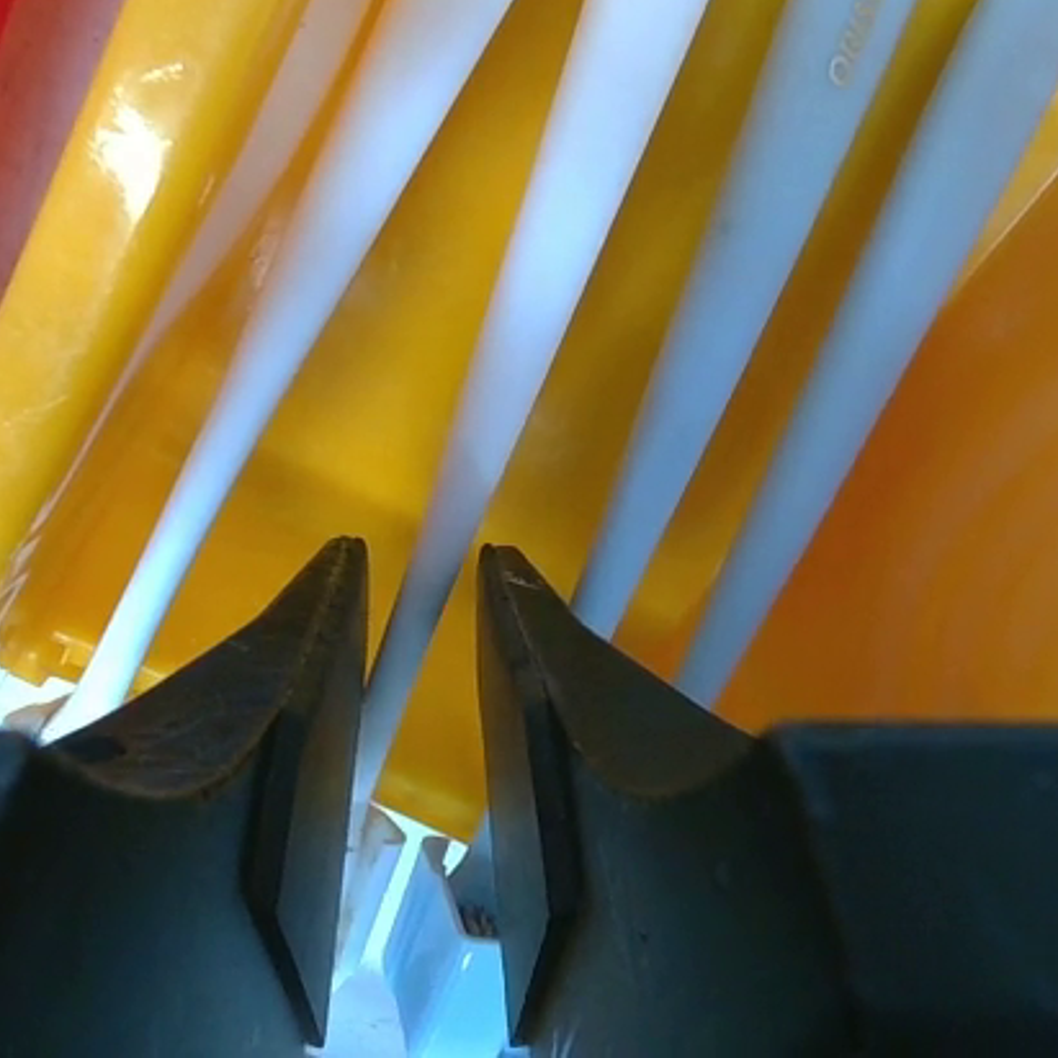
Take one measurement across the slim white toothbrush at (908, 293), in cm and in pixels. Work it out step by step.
Actual span ≈ 1.2 cm
Endpoints: (857, 268), (937, 308)
Span in pixels = √((937 − 857)² + (308 − 268)²) = 89 px
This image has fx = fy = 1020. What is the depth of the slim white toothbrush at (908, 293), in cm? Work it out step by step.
Distance from the camera = focal length × actual span ÷ span in pixels = 1020 × 1.2 ÷ 89 = 13.8 cm
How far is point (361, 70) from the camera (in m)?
0.11
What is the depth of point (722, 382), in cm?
13.2
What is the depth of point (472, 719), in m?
0.16
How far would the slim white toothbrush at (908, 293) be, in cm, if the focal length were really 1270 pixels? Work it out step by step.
Distance from the camera = focal length × actual span ÷ span in pixels = 1270 × 1.2 ÷ 89 = 17.1 cm
